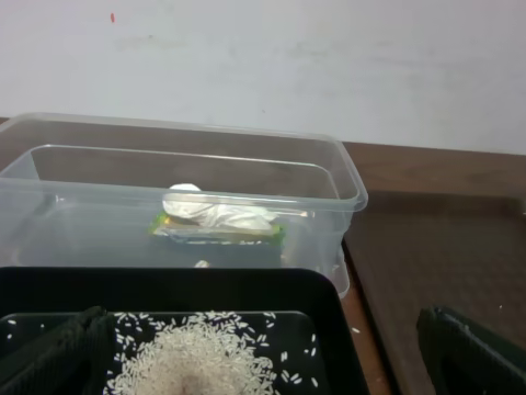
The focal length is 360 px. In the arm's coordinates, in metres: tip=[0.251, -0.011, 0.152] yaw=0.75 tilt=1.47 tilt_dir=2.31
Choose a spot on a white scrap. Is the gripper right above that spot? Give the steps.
White scrap: at (209, 211)
Going straight down, the gripper lands: below the picture
Offset right in the picture ≈ -0.033 m
Offset up in the picture ≈ 0.157 m
Picture right, in the arm's axes = (cos(yaw), sin(yaw)) = (cos(0.75), sin(0.75)) = (0.732, 0.682)
Picture up, in the arm's axes = (-sin(yaw), cos(yaw)) = (-0.682, 0.732)
Move = offset right · picture right + offset up · picture up = -0.033 · (0.732, 0.682) + 0.157 · (-0.682, 0.732) = (-0.131, 0.092) m
New position = tip + move = (0.251, -0.011) + (-0.131, 0.092) = (0.120, 0.081) m
Length of the move = √((-0.131)² + 0.092²) = 0.160 m
Lined up (within 0.02 m)? 0.160 ≥ 0.02, so no
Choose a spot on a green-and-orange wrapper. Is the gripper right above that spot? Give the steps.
Green-and-orange wrapper: at (224, 232)
Going straight down, the gripper lands: below the picture
Offset right in the picture ≈ -0.022 m
Offset up in the picture ≈ 0.157 m
Picture right, in the arm's axes = (cos(yaw), sin(yaw)) = (cos(0.75), sin(0.75)) = (0.732, 0.682)
Picture up, in the arm's axes = (-sin(yaw), cos(yaw)) = (-0.682, 0.732)
Move = offset right · picture right + offset up · picture up = -0.022 · (0.732, 0.682) + 0.157 · (-0.682, 0.732) = (-0.123, 0.100) m
New position = tip + move = (0.251, -0.011) + (-0.123, 0.100) = (0.128, 0.089) m
Length of the move = √((-0.123)² + 0.100²) = 0.159 m
Lined up (within 0.02 m)? 0.159 ≥ 0.02, so no
